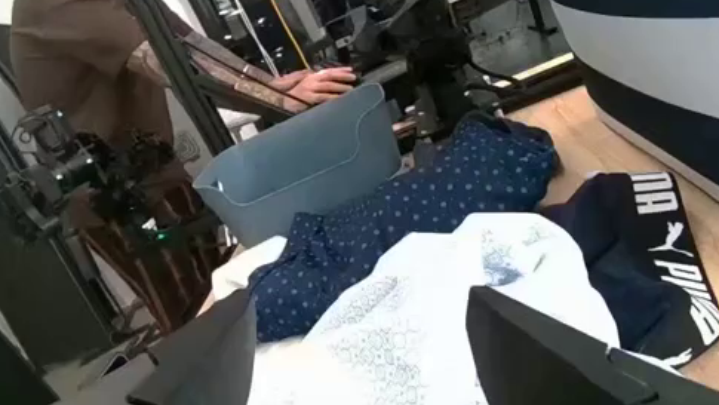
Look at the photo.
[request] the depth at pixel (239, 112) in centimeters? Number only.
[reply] 75.0
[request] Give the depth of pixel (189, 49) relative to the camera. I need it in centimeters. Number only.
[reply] 71.8
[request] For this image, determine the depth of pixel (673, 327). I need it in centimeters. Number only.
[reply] 27.1
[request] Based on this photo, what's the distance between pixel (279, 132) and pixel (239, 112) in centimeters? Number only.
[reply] 8.0
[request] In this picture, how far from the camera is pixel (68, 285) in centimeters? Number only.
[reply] 246.9
